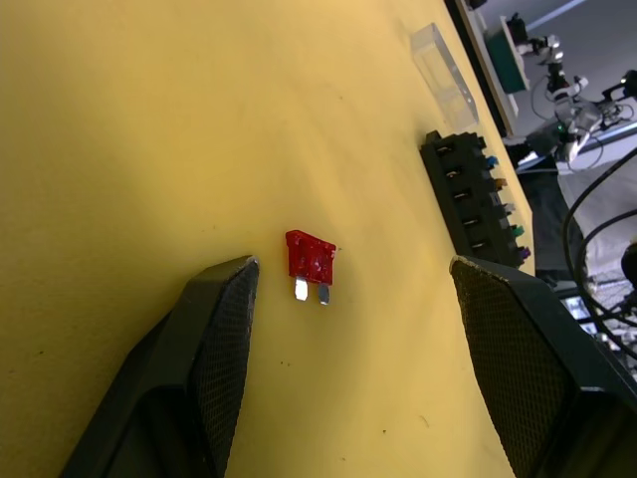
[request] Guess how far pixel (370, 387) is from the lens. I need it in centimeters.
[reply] The estimated depth of pixel (370, 387) from the camera is 12.4 centimetres.
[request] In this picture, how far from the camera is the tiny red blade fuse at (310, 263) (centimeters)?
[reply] Looking through the camera, the tiny red blade fuse at (310, 263) is about 11.5 centimetres away.
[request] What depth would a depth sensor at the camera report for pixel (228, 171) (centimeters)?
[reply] Seen from the camera, pixel (228, 171) lies at a depth of 10.3 centimetres.
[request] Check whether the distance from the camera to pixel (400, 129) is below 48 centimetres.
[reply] Yep
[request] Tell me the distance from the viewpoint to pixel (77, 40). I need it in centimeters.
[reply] The distance between the lens and pixel (77, 40) is 8.2 centimetres.
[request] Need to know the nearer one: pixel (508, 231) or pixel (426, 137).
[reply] Out of pixel (508, 231) and pixel (426, 137), closest to the camera is pixel (508, 231).
